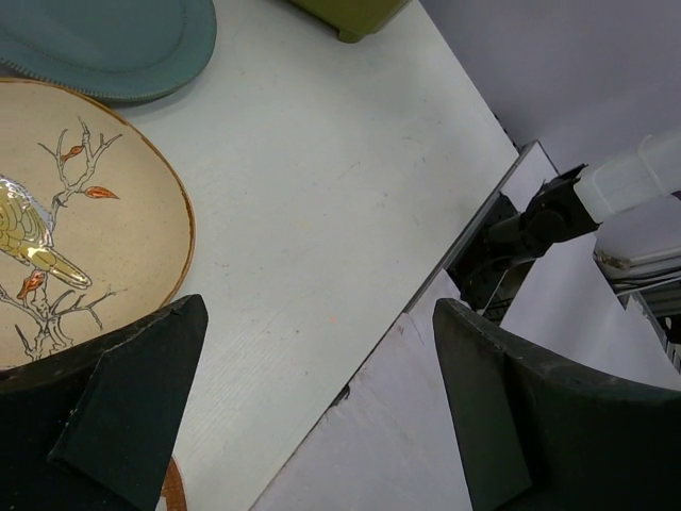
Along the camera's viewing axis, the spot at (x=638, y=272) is 0.74 m out.
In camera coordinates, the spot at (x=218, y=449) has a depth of 0.31 m.
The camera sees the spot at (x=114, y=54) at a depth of 0.34 m.
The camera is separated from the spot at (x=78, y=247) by 0.29 m.
